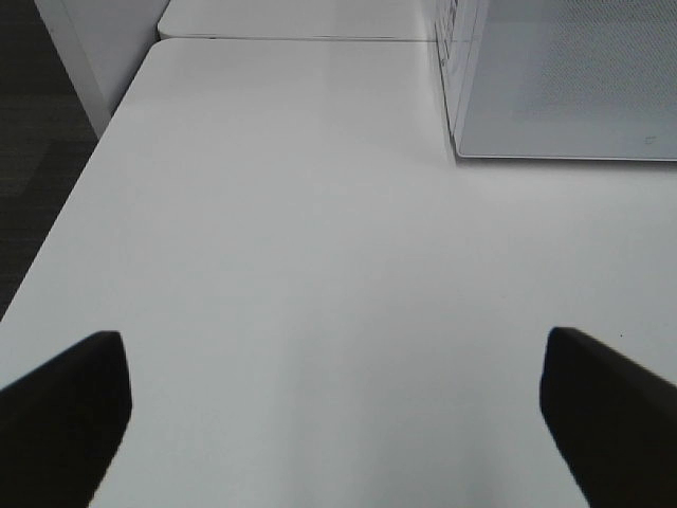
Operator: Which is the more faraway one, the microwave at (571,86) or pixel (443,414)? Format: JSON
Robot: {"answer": "microwave at (571,86)"}
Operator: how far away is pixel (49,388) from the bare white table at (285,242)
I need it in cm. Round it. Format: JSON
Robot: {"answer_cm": 37}
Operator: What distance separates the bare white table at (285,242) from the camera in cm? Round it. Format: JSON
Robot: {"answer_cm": 46}
